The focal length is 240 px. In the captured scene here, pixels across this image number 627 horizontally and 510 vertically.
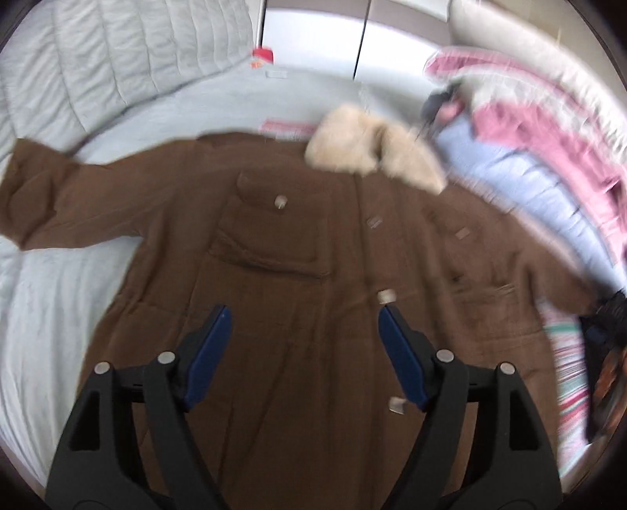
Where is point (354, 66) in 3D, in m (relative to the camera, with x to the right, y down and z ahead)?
(0.395, -1.462, 1.480)

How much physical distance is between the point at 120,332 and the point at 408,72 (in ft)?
7.238

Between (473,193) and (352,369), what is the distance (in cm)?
41.5

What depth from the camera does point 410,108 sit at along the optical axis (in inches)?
37.52

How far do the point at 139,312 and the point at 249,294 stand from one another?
0.104 meters

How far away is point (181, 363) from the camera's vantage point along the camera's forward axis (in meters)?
0.067

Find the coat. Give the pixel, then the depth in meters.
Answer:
[297, 251], 0.244 meters

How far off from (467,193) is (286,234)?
0.360m

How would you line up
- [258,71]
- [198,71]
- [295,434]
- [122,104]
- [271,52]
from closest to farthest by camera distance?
[295,434] < [122,104] < [198,71] < [258,71] < [271,52]

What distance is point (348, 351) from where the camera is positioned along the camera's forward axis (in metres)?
0.184

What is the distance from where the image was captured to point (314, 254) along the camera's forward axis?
24.5 centimetres

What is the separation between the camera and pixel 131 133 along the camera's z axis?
0.402 metres

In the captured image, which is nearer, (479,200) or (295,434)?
(295,434)

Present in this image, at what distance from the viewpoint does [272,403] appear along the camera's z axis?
149 millimetres

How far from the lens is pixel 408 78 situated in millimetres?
1454

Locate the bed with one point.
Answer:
[78,297]

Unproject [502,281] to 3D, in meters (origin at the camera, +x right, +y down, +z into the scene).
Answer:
(0.287, 0.044, 0.261)

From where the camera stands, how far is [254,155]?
0.353 metres

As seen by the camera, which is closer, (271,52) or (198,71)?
(198,71)
